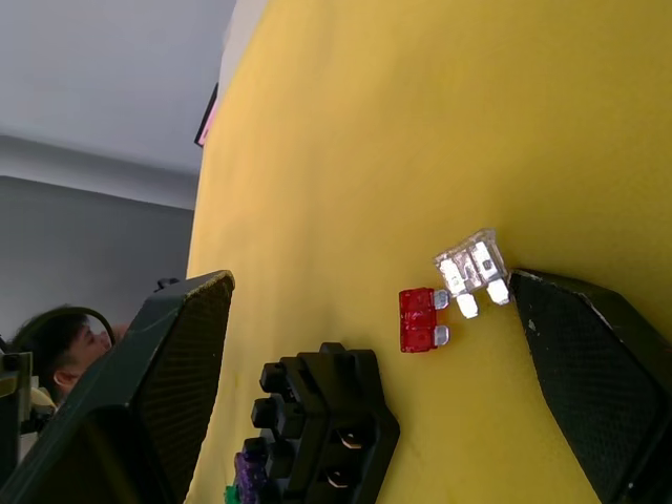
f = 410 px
Point [566, 391] has a depth from the camera of 8 cm.
The pale fuse located at [469, 268] and point [256, 420] differ in depth, and the closer of them is the pale fuse located at [469, 268].
From the viewpoint of this photo, the red fuse located at [419, 321] is 12 cm away.
The estimated depth of point [561, 452] from the camera is 8 cm.
